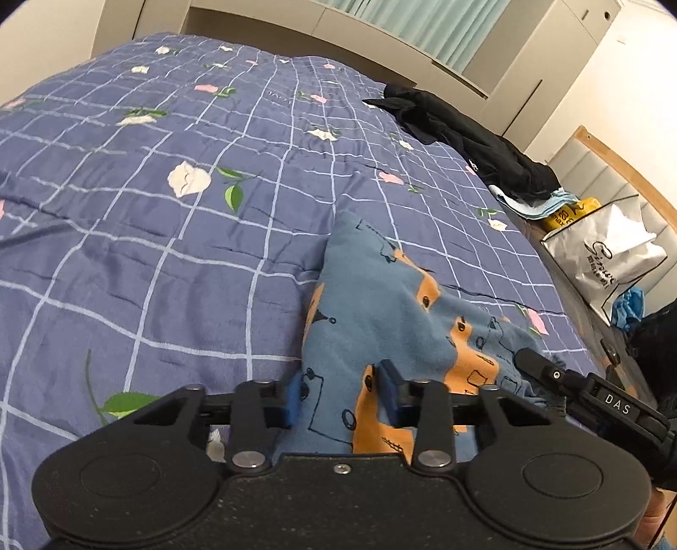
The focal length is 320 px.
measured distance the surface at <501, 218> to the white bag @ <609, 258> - 16.3 in
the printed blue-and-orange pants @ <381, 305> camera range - 7.1 in
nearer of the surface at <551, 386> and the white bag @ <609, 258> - the surface at <551, 386>
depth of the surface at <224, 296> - 7.5 in
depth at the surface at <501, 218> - 22.0 in
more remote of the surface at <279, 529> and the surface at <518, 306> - the surface at <518, 306>
